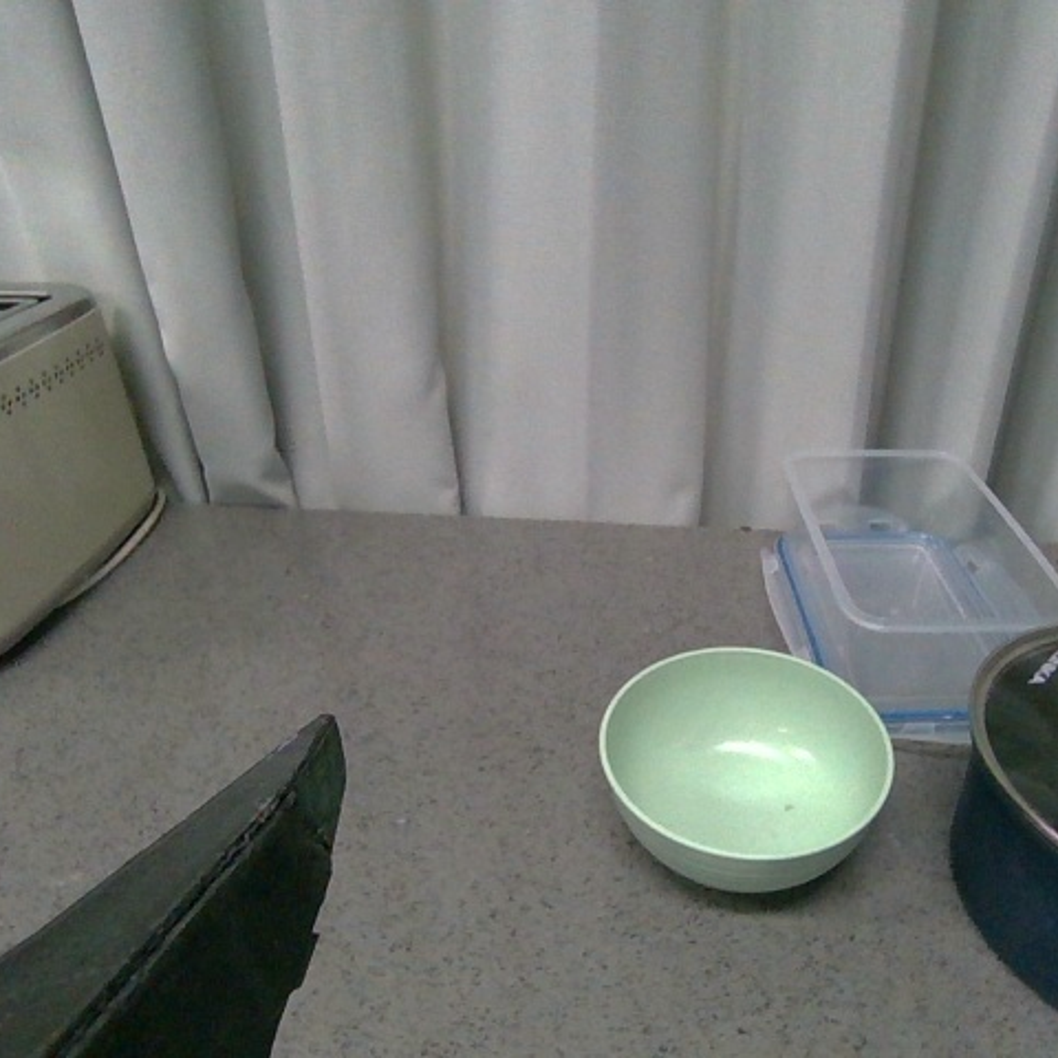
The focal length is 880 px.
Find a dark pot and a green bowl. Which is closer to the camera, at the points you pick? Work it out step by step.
Dark pot: pixel (1001, 884), depth ≈ 35.4 cm
Green bowl: pixel (748, 763), depth ≈ 44.9 cm
Depths: 35.4 < 44.9
Closer to the camera: dark pot
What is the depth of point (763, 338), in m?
0.616
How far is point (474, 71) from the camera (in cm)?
53.4
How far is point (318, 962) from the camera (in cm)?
36.8
